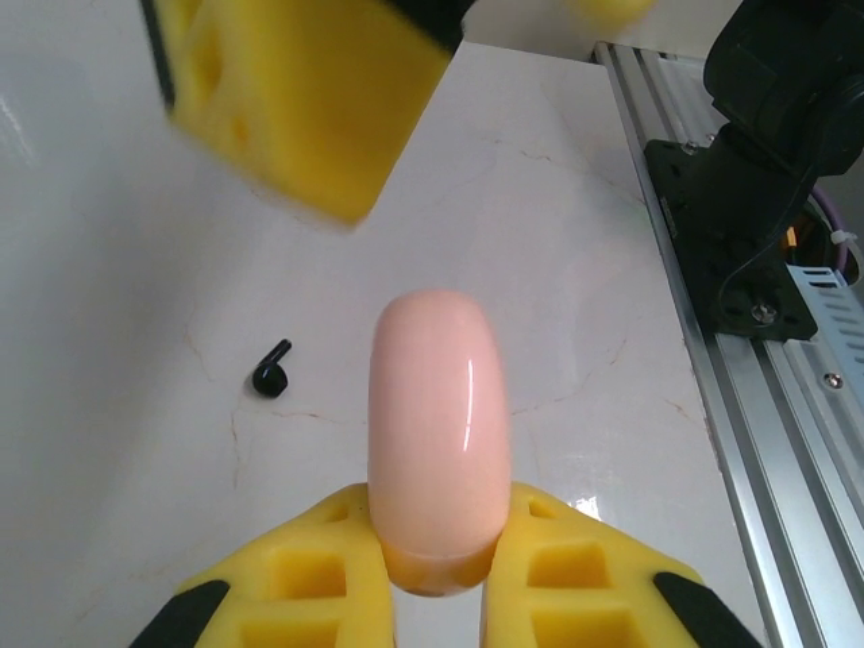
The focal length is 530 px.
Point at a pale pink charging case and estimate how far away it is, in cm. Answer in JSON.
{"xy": [439, 432], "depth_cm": 6.7}
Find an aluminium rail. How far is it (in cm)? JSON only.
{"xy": [776, 473], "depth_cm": 25.4}
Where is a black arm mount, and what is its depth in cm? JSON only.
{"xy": [756, 176], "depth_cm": 31.2}
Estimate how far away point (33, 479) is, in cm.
20.7
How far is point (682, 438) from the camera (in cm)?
25.9
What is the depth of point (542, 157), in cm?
41.0
